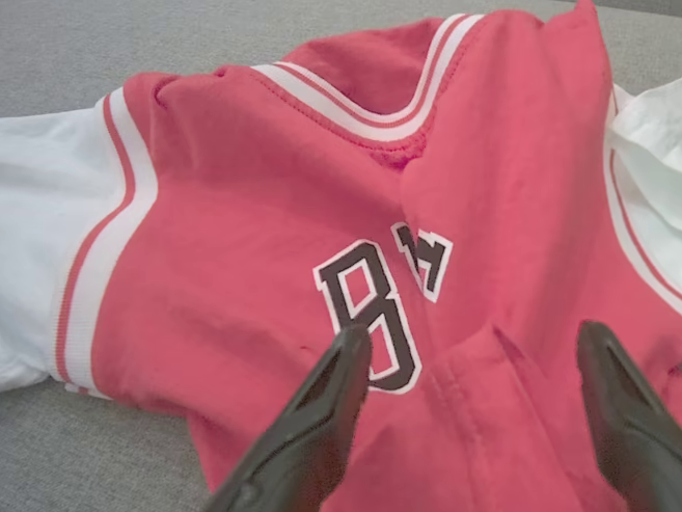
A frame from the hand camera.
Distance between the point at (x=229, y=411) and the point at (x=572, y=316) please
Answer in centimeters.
10.1 centimeters or so.
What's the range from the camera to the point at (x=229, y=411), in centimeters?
Around 15.4 centimeters.
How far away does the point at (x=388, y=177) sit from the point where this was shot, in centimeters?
Roughly 19.4 centimeters.
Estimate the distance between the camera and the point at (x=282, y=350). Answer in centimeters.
Around 16.2 centimeters.
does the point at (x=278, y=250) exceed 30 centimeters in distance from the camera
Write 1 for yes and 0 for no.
0
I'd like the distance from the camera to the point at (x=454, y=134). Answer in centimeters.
I'd say 16.9 centimeters.
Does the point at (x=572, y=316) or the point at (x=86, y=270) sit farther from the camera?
That's the point at (x=86, y=270).
